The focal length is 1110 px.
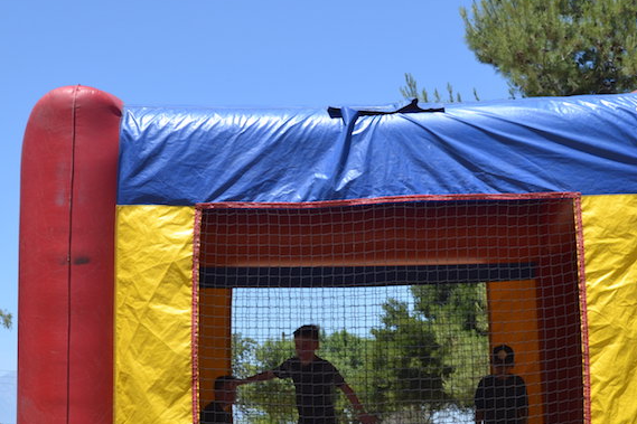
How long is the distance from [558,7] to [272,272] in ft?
31.2

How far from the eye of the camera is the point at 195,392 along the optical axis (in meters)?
4.65

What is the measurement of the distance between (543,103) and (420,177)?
66 centimetres

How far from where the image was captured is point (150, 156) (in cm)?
478

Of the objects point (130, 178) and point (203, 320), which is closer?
point (130, 178)

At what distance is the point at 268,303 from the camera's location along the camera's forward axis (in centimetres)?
567

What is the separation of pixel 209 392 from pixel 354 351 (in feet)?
8.73

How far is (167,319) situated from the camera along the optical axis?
4.67 metres

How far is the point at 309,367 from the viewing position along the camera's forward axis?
19.0ft

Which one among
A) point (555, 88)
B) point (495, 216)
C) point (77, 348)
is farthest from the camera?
point (555, 88)

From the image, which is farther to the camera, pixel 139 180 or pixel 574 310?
pixel 574 310

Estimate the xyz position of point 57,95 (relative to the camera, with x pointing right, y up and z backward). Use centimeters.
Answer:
(-111, 49, -475)

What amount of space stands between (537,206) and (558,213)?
12 centimetres

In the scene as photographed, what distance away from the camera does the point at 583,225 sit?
15.7 ft

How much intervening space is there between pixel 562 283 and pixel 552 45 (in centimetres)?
885

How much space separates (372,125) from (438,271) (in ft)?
5.15

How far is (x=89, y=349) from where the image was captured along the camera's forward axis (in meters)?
4.60

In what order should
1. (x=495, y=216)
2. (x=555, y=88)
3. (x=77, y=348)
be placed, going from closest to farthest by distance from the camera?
(x=77, y=348) → (x=495, y=216) → (x=555, y=88)

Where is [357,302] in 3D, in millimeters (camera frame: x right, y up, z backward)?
(204, -471, -5752)

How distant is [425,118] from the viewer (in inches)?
194

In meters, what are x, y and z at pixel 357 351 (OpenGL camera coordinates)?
(0.27, -0.96, -7.56)

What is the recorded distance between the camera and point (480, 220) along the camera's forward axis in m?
5.79

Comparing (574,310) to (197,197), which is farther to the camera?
(574,310)
